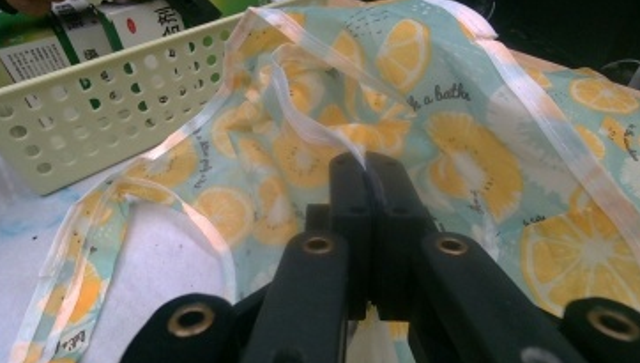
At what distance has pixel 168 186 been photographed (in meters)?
0.26

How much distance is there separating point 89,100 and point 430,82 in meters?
0.23

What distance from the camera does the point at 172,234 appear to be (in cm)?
24.4

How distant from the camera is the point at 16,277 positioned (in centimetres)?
22.8

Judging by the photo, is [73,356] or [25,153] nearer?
[73,356]

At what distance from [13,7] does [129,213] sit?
0.557 ft

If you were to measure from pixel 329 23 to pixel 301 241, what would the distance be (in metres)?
0.12

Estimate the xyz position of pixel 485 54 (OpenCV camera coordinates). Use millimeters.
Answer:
(58, -44, 131)

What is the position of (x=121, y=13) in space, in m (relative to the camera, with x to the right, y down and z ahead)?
(-0.143, -0.121, 0.276)

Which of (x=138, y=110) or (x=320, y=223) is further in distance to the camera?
(x=138, y=110)

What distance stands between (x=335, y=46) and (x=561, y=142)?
92mm

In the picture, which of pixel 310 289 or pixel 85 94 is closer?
pixel 310 289

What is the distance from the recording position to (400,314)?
0.08m

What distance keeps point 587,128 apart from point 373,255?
0.882ft

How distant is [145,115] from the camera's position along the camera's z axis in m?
0.29

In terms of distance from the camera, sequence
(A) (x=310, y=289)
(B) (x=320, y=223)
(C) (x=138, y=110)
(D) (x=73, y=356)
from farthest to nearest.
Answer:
1. (C) (x=138, y=110)
2. (D) (x=73, y=356)
3. (B) (x=320, y=223)
4. (A) (x=310, y=289)

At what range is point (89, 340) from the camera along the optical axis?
19.7 cm

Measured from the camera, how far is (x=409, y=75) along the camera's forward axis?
0.14 meters

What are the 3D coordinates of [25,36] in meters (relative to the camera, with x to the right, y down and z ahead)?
(-0.217, -0.107, 0.285)

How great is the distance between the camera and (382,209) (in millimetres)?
82

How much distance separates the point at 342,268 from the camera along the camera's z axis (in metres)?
0.07

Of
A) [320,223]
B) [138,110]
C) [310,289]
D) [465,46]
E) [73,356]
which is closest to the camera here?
[310,289]

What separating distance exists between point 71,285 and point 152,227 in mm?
53
